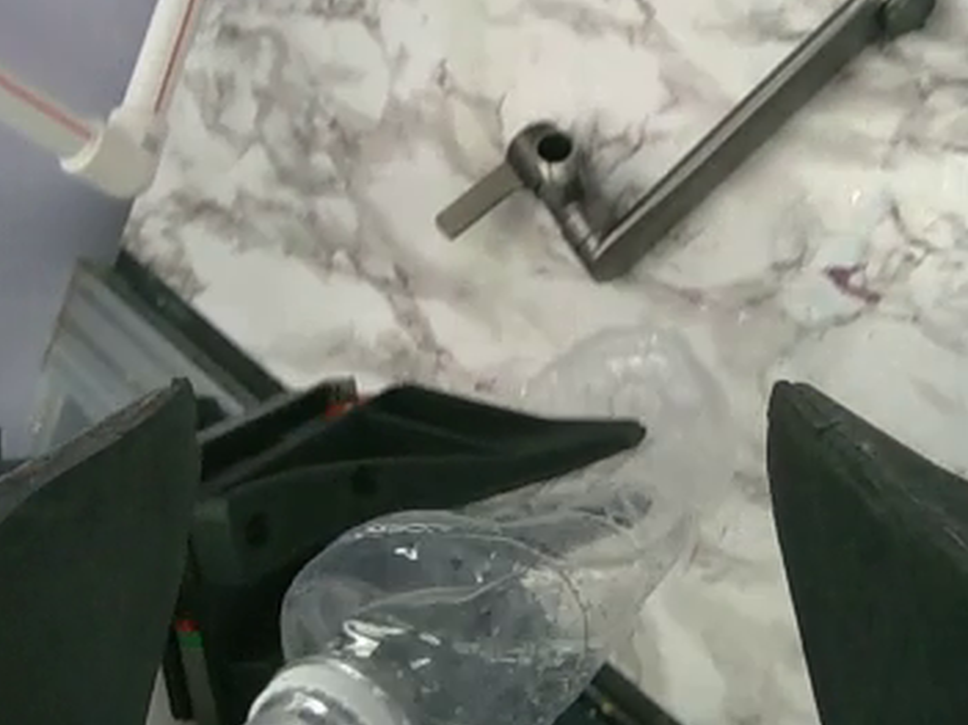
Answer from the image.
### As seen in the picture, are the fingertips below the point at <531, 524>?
no

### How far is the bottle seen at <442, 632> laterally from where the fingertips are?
left by 0.9 centimetres

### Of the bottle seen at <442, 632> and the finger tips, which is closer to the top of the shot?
the finger tips

